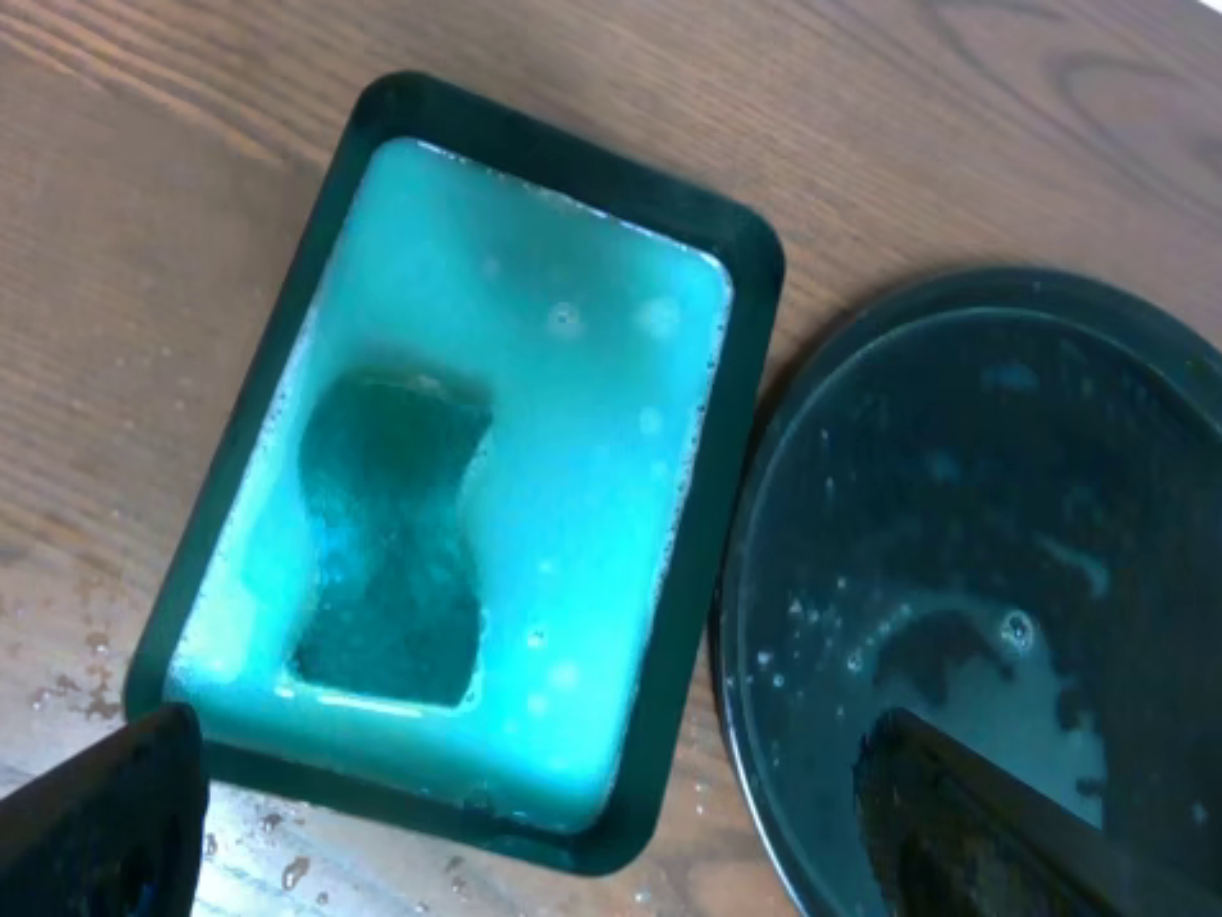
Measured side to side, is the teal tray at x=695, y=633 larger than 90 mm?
yes

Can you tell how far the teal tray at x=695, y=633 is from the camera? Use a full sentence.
The teal tray at x=695, y=633 lies at roughly 337 mm from the camera.

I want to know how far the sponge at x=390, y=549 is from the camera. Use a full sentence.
The range from the camera to the sponge at x=390, y=549 is 320 mm.

